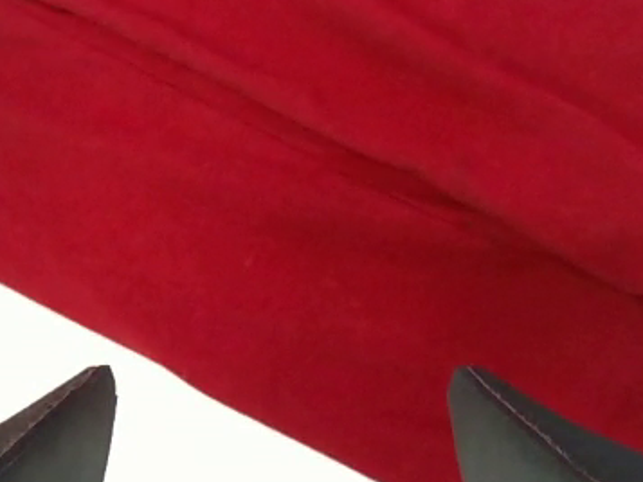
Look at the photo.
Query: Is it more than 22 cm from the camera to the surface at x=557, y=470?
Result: Nope
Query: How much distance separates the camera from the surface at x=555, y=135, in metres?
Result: Approximately 0.20 m
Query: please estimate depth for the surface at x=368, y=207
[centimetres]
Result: Approximately 22 cm
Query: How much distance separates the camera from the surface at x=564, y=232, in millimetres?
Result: Approximately 201 mm
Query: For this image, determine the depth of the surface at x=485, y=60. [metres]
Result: Approximately 0.21 m
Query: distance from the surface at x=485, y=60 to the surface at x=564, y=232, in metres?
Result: Approximately 0.05 m
